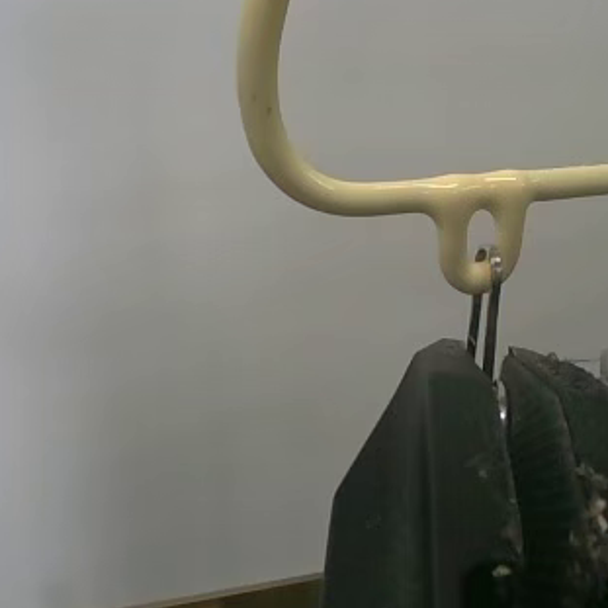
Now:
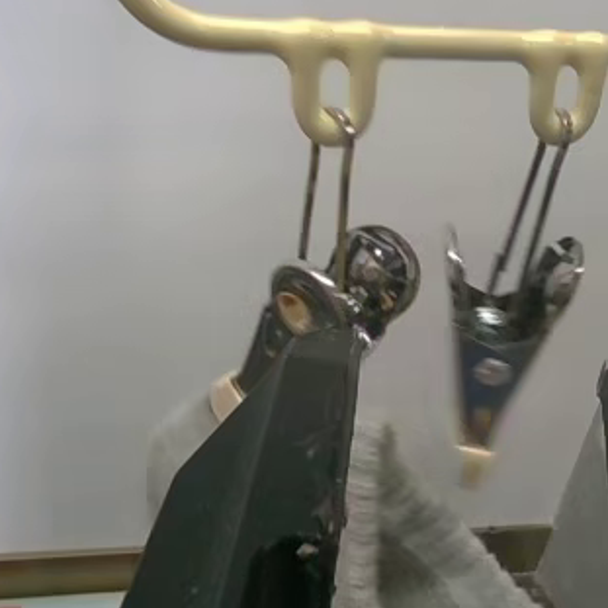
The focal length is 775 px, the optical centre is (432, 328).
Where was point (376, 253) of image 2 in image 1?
moved
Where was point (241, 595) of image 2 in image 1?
on the gripper
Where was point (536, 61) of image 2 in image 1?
moved
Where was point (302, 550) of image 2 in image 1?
on the gripper
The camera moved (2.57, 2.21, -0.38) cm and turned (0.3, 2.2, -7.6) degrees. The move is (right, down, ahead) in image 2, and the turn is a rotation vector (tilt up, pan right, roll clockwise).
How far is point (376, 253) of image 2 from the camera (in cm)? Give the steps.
Match in image 1: it moved, so can't triangulate
Estimated depth ≈ 17.0 cm
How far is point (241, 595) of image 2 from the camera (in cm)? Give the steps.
Match in image 1: it moves with the camera, so can't triangulate
Estimated depth ≈ 6.0 cm
